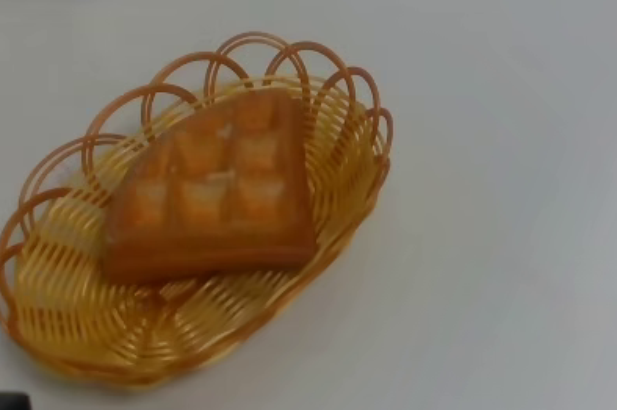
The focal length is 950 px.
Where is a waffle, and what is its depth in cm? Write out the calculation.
Pixel: (210, 188)
Endpoints: (114, 191), (307, 176)
Apparent span = sqrt((307 - 114)^2 + (191 - 176)^2) = 194 px
Actual span: about 7.6 cm
Distance = focal length * actual span / apparent span = 950 * 7.6 / 194 = 37.2 cm
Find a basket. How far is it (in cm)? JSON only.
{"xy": [77, 315], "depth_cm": 37.8}
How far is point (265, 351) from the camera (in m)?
0.377
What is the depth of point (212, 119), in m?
0.395
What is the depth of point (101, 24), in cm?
48.7
